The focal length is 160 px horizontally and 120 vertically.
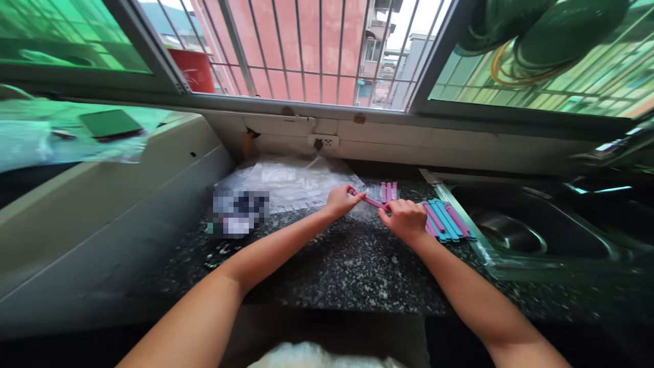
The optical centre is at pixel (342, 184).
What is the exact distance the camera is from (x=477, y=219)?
0.636 m

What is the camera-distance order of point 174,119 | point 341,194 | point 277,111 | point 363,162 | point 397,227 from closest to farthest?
1. point 397,227
2. point 341,194
3. point 174,119
4. point 277,111
5. point 363,162

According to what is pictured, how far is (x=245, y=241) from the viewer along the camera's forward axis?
0.351 meters

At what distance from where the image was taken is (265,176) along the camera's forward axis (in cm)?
50.6

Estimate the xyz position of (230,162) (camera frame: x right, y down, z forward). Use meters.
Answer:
(-0.389, -0.101, 0.561)

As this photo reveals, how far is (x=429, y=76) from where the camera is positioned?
1.570 feet

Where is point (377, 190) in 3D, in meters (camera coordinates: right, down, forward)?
(0.113, 0.026, 0.523)

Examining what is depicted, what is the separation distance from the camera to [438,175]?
639mm

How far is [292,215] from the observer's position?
423 millimetres

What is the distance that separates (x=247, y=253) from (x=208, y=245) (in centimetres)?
18.1

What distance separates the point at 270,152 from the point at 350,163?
323 millimetres

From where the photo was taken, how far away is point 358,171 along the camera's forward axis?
0.616 m

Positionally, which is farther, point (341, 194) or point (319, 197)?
point (319, 197)

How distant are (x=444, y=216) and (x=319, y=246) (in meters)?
0.345

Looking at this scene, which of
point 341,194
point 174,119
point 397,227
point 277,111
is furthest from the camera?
point 277,111

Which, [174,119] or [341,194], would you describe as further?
[174,119]

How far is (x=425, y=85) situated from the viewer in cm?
49.5

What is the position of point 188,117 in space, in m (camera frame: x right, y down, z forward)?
(-0.412, -0.238, 0.431)

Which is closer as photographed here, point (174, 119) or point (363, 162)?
point (174, 119)

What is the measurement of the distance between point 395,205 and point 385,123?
1.321 ft

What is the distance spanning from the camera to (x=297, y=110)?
526mm

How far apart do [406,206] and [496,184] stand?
54.0cm

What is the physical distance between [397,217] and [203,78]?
134.5 centimetres
